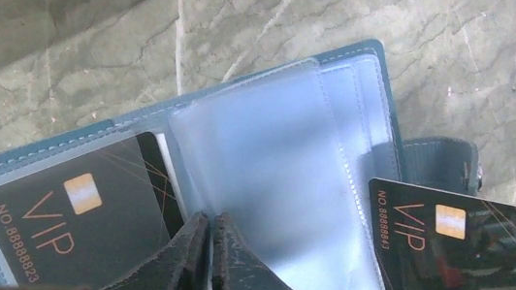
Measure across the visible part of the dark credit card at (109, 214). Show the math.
True span: about 5.4 cm
Edge pixels: (2, 253), (171, 192)
Span in pixels = sqrt((171 - 2)^2 + (253 - 192)^2) = 180 px
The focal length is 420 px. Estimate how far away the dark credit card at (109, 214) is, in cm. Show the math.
Distance from the camera = focal length * true span / span in pixels = 420 * 5.4 / 180 = 12.6 cm
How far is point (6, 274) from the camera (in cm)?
12.5
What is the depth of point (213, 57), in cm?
14.2
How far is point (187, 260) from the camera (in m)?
0.098
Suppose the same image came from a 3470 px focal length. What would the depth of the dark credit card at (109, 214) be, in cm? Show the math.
Distance from the camera = focal length * true span / span in pixels = 3470 * 5.4 / 180 = 104.1 cm
